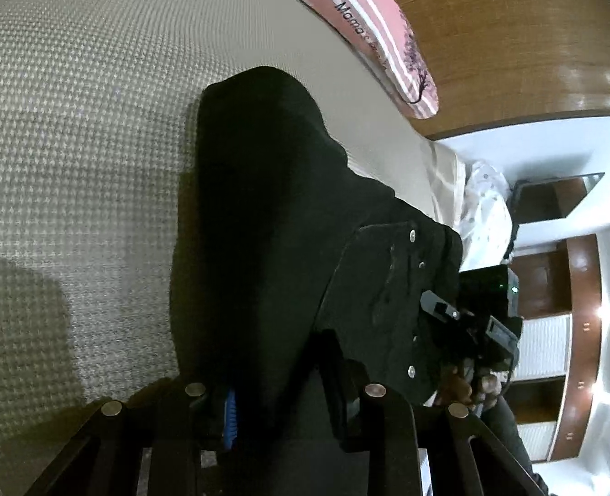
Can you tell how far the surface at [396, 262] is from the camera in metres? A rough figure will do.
Approx. 0.19 m
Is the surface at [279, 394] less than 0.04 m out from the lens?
Nope
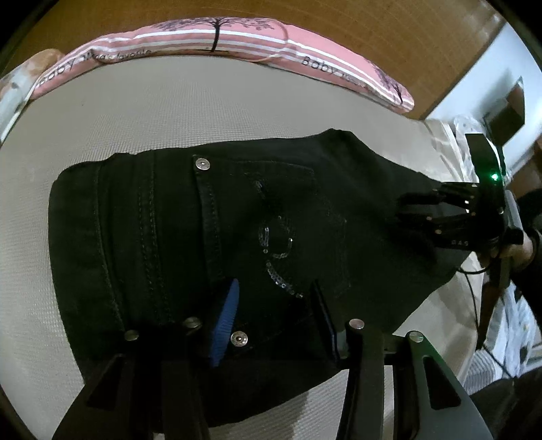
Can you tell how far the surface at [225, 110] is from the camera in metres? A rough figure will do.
Approx. 0.22 m
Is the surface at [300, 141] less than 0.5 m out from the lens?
Yep
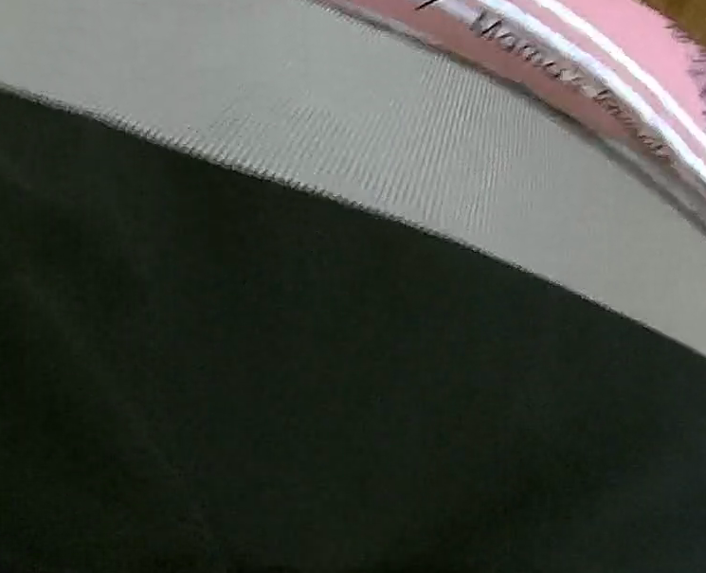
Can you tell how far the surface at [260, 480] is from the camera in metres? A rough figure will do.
Approx. 0.12 m
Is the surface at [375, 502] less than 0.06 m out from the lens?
Nope
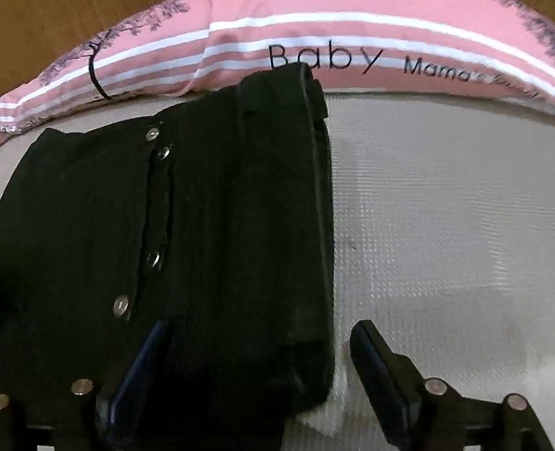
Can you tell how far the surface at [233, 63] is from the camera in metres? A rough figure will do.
Approx. 0.24 m
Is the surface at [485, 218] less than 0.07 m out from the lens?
Nope
